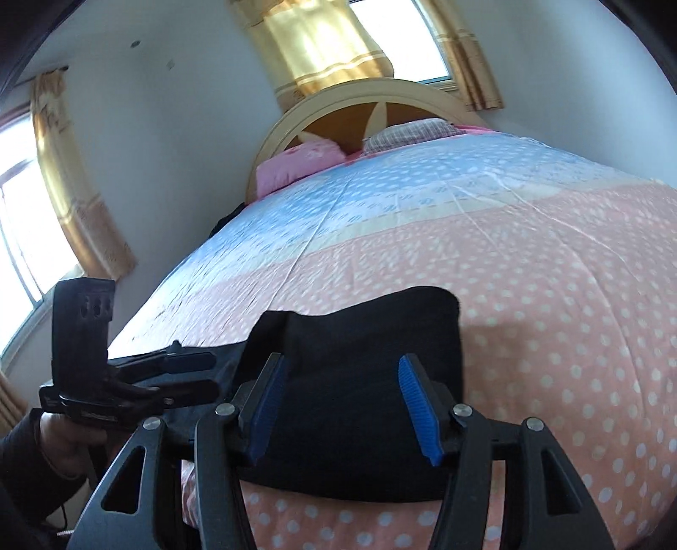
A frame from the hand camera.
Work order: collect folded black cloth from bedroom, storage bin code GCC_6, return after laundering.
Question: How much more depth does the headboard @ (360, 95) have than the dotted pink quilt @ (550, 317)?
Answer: 1.23 metres

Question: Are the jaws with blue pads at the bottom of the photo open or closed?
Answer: The jaws with the blue pads are open.

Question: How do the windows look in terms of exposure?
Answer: Bright and overexposed

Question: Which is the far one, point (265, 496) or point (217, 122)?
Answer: point (217, 122)

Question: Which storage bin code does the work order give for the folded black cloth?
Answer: The storage bin code is GCC_6.

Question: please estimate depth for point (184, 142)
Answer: 1.73 metres

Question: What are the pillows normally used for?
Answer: They are used to support the head while resting or sleeping.

